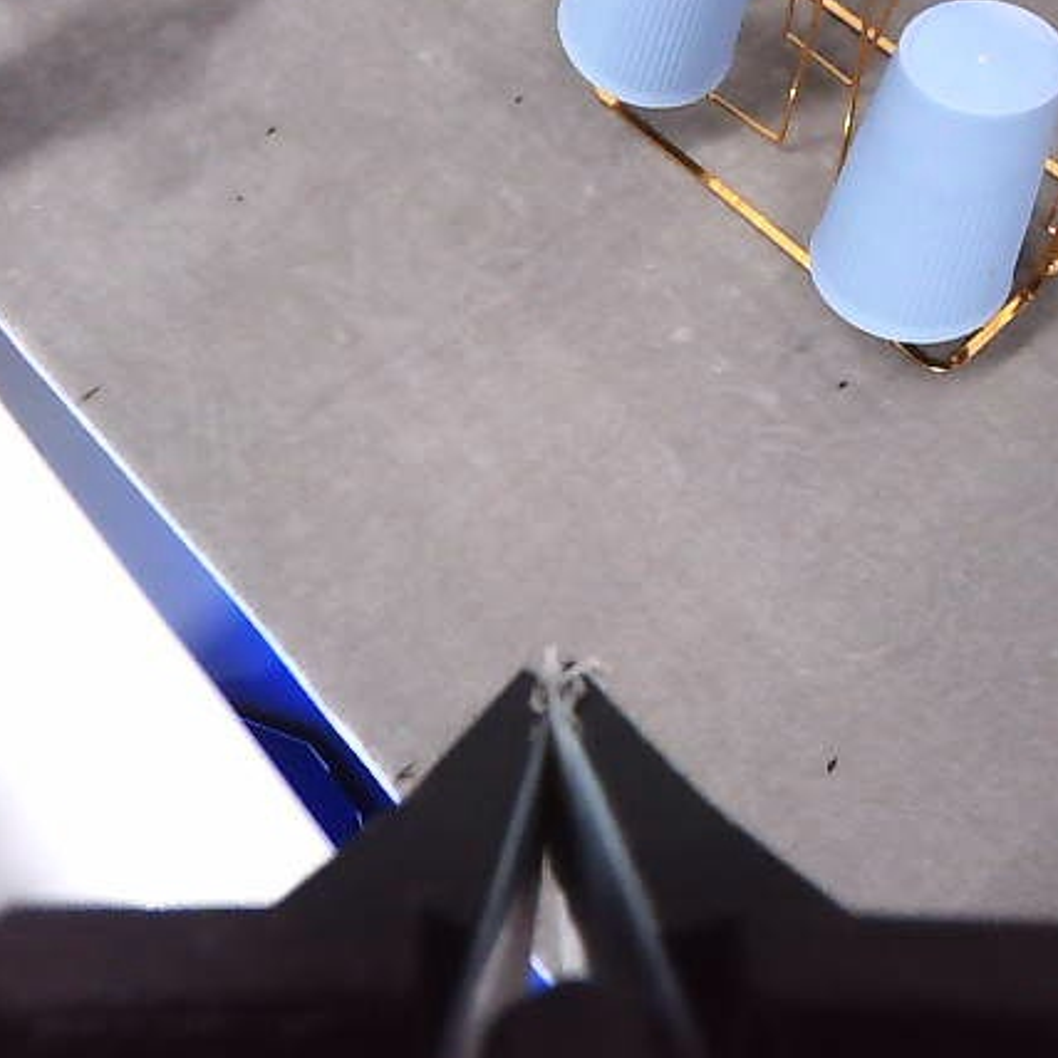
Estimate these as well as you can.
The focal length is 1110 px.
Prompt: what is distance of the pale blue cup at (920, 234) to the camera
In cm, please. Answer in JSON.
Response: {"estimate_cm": 39.9}

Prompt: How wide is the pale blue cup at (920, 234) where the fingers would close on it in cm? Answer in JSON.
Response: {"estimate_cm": 6.7}

